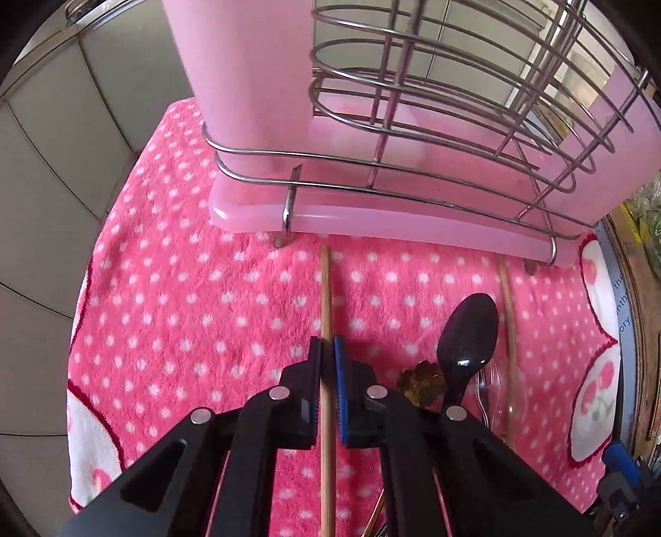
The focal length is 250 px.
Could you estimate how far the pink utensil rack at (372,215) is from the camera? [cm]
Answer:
12 centimetres
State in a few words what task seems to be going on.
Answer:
Handling utensils near a rack
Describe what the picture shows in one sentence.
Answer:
A black gripper holds a thin wooden stick over a pink dotted towel, with a pink and metal wire rack behind it and a black spoon and other utensils to the right.
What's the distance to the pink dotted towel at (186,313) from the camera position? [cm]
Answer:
13 centimetres
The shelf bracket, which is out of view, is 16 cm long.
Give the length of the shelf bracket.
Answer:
16 cm
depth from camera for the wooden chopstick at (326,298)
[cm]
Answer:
14 centimetres
